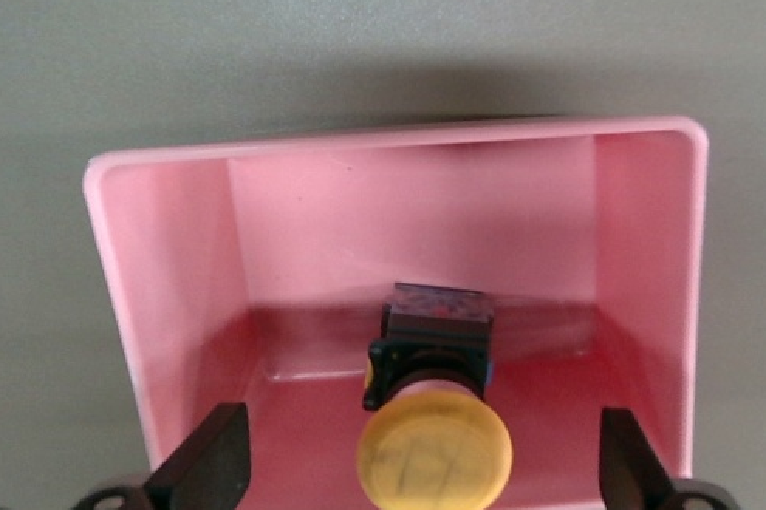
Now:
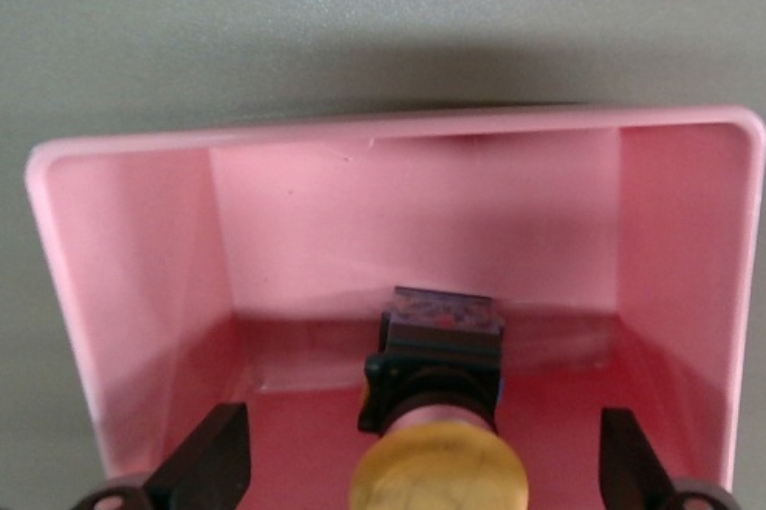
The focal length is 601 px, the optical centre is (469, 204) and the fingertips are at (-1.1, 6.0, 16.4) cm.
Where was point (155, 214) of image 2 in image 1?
[184, 218]
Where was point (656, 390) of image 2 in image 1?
[630, 374]
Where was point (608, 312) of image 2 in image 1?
[588, 304]
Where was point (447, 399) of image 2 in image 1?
[440, 375]
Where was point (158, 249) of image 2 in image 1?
[187, 250]
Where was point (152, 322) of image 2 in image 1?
[183, 316]
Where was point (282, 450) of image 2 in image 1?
[294, 430]
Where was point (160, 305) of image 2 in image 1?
[189, 301]
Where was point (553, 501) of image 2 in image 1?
[537, 468]
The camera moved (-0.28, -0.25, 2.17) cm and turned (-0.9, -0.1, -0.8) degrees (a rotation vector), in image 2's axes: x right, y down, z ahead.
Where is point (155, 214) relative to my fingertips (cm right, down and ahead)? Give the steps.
In image 1: (184, 218)
Lens distortion: small
Corrected for the turn = (184, 218) rotated by (0.9, 0.1, 0.8) degrees = (185, 205)
Parallax in x = 185 - 155 = 30 px
Pixels from centre = 185 - 469 = -284 px
Depth = (focal length × move right - pixels from centre × move ahead) / parallax = (601 × (-0.28) - (-284) × 2.17) / 30 = (-168.28 - (-616.28)) / 30 = 448 / 30 = 14.9 cm
Right of the camera = (x - centre x) × depth / focal length = (155 - 469) × 14.9 / 601 = -7.8 cm
Down from the camera = (y - centre y) × depth / focal length = (214 - 204) × 14.9 / 601 = 0.2 cm
Offset = (right, down, depth) - fingertips = (-7.8, 0.2, 14.9) - (-1.1, 6.0, 16.4) = (-6.7, -5.8, -1.5) cm
Is that point where the fingertips would close? no
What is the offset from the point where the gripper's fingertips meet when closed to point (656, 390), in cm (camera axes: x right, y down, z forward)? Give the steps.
In image 1: (630, 374)
Lens distortion: small
Corrected for the turn = (630, 374) rotated by (0.9, 0.1, 0.8) degrees = (628, 366)
Parallax in x = 628 - 656 = -28 px
Pixels from centre = 628 - 469 = 159 px
Depth = (focal length × move right - pixels from centre × move ahead) / parallax = (601 × (-0.28) - 159 × 2.17) / (-28) = (-168.28 - 345.03) / (-28) = -513.31 / (-28) = 18.3 cm
Right of the camera = (x - centre x) × depth / focal length = (656 - 469) × 18.3 / 601 = 5.7 cm
Down from the camera = (y - centre y) × depth / focal length = (390 - 204) × 18.3 / 601 = 5.7 cm
Offset = (right, down, depth) - fingertips = (5.7, 5.7, 18.3) - (-1.1, 6.0, 16.4) = (6.8, -0.3, 1.9) cm
Is that point where the fingertips would close? no
